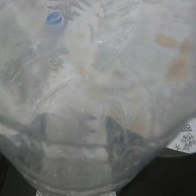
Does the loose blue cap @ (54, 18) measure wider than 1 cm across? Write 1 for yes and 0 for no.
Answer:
1
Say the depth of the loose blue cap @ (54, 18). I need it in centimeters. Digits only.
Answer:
26.8
